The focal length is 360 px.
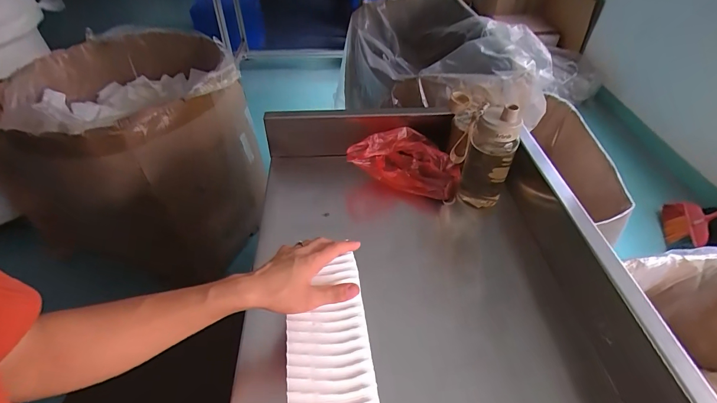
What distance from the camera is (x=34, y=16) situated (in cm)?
171.6

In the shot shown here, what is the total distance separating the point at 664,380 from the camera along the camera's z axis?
42.9 centimetres

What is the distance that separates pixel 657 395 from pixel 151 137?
126.7 centimetres

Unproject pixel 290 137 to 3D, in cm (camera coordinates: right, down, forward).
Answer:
(-15.2, -14.2, 81.1)

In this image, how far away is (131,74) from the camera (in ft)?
5.305

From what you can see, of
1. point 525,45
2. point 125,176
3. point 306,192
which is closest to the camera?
point 306,192

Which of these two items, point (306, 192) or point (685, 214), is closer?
point (306, 192)

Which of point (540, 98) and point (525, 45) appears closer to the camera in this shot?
point (540, 98)

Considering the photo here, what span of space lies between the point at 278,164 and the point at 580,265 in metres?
0.620

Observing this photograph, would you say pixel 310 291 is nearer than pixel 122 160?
Yes

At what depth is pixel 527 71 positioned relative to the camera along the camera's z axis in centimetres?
85.3

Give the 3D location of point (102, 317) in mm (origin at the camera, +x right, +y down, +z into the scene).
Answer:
(-256, 116, 362)

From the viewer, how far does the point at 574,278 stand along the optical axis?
0.551 metres

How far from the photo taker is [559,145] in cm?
147.7

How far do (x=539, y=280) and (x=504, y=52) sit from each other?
0.590m

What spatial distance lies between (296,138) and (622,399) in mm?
705

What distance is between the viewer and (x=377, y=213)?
78.7cm

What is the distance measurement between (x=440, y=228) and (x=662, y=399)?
0.396 meters

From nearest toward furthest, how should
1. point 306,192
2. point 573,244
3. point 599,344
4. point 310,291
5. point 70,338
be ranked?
1. point 70,338
2. point 310,291
3. point 599,344
4. point 573,244
5. point 306,192

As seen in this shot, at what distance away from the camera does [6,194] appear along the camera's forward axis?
1.435 meters

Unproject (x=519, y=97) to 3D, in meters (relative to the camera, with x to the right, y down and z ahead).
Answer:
(0.390, -0.252, 0.876)

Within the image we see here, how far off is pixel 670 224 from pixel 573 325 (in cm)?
179.1

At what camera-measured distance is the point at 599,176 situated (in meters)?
1.145
